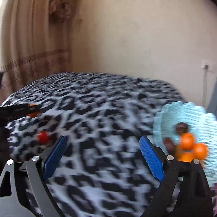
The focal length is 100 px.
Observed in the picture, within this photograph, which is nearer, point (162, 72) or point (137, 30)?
point (137, 30)

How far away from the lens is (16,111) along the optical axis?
130 mm

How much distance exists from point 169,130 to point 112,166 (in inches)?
6.05

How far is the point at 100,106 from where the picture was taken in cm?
29.2

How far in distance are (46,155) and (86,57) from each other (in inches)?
45.04

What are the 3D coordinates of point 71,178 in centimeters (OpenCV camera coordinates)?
(-5.9, 11.7, 13.3)

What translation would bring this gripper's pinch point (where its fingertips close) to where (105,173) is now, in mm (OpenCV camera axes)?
(4, 70, 18)

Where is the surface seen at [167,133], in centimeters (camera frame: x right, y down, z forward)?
(13.3, 5.5, 19.8)

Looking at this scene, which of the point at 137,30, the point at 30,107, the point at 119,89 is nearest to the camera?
the point at 30,107

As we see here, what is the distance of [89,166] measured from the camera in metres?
0.155

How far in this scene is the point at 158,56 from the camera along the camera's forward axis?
0.780 meters

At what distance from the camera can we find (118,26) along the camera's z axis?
29.37 inches

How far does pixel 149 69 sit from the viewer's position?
2.878ft

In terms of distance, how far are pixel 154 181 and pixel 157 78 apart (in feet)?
3.123

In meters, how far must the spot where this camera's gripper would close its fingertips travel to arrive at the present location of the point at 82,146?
0.084

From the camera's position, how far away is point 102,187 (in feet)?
0.412

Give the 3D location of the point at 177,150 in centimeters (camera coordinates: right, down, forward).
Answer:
(12.8, 7.4, 14.4)

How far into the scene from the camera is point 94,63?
1.029 metres

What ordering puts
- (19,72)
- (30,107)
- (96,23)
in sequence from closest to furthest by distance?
(30,107) < (19,72) < (96,23)

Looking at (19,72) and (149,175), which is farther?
(19,72)

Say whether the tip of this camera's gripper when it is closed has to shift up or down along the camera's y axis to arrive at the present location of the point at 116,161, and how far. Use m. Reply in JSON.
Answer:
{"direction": "down", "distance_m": 0.056}

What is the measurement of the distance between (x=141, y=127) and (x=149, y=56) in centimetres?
84.2

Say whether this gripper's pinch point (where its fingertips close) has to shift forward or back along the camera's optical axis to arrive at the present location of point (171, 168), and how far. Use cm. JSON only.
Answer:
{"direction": "back", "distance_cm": 7.3}

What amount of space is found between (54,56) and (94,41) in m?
0.485

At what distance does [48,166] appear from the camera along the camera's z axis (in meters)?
0.062

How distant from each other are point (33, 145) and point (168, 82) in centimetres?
108.3

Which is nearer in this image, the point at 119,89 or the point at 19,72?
the point at 119,89
